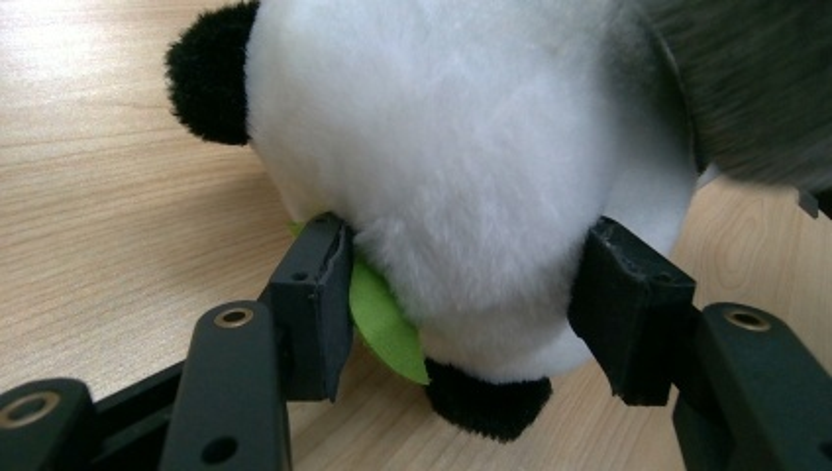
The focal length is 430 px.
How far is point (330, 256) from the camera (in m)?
0.083
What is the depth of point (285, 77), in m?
0.102
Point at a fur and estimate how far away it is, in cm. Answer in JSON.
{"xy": [448, 124], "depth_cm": 9.4}
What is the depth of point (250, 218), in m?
0.147
